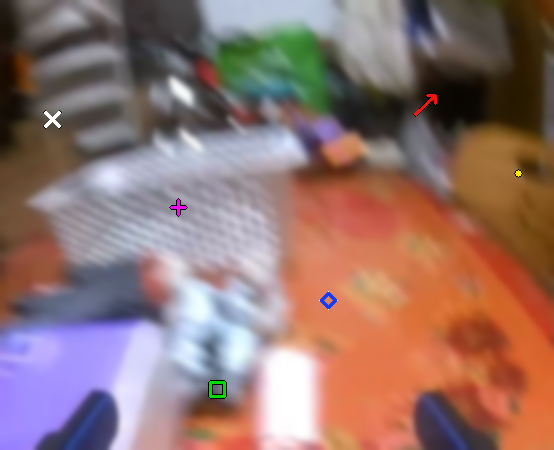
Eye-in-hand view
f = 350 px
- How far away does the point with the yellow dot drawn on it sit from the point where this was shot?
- 25.1 inches
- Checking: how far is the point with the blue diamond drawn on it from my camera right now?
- 12.4 inches
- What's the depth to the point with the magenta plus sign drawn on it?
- 12.9 inches
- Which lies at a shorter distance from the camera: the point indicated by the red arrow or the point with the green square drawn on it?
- the point with the green square drawn on it
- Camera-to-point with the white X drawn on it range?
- 26.1 inches
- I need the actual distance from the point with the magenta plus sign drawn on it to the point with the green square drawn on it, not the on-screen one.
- 7.3 inches
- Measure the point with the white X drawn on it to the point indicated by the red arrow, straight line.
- 39.6 inches
